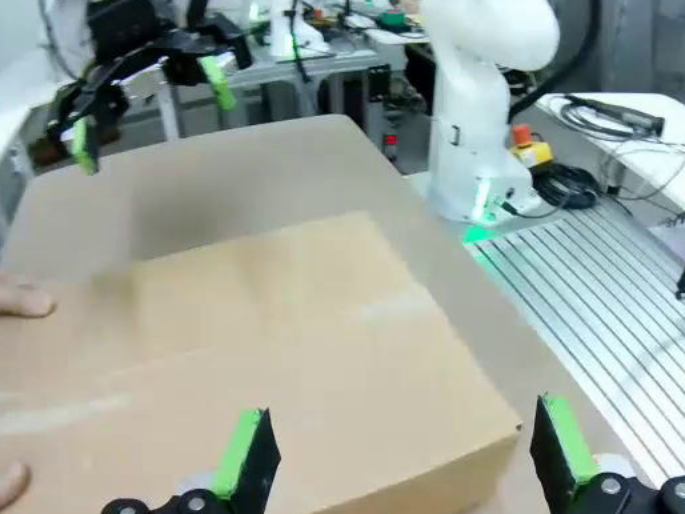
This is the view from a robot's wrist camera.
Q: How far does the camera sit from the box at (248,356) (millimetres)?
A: 304 millimetres.
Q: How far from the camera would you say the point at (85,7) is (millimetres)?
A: 305 millimetres.
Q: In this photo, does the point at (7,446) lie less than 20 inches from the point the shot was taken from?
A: Yes.
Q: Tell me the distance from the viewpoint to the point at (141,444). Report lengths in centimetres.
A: 25.3 centimetres.
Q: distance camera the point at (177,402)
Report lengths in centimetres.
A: 27.6 centimetres.
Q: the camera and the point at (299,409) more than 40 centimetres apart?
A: No.
